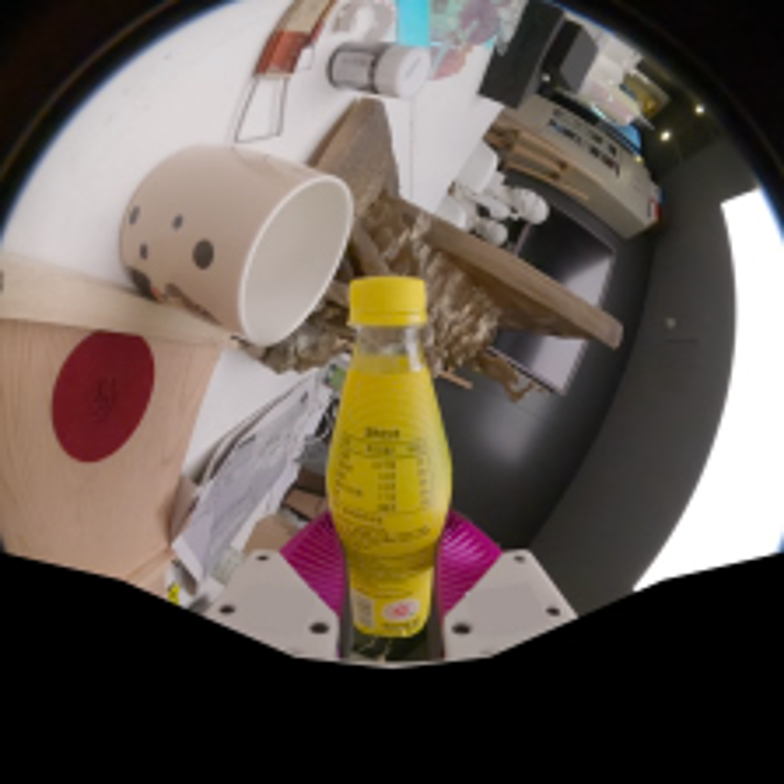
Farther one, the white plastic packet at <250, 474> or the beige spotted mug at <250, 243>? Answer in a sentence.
Ranking the white plastic packet at <250, 474> and the beige spotted mug at <250, 243> by depth, the farther comes out as the white plastic packet.

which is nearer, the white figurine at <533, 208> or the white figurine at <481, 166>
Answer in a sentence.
Out of the white figurine at <533, 208> and the white figurine at <481, 166>, closest to the camera is the white figurine at <481, 166>.

